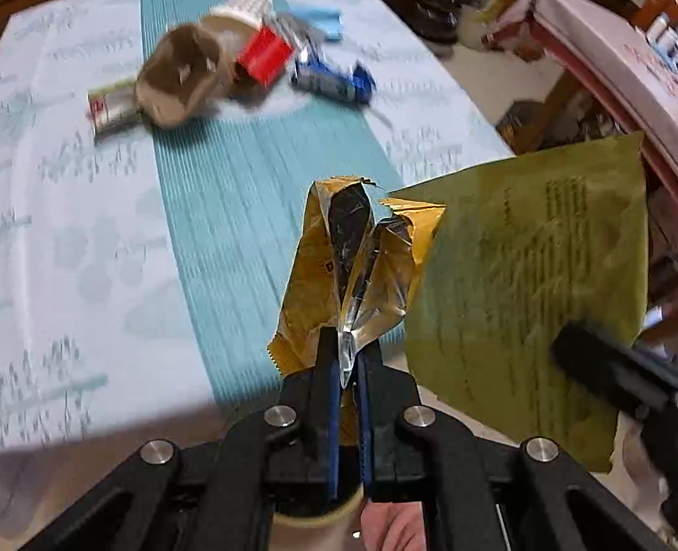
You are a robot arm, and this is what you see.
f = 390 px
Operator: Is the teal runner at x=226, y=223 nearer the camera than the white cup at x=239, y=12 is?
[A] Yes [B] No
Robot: A
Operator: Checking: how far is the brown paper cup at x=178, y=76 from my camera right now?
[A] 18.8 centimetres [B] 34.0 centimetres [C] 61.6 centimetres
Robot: B
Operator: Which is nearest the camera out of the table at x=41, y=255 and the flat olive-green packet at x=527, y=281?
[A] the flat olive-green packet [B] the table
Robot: A
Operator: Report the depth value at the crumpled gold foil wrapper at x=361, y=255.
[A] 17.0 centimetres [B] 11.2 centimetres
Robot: B
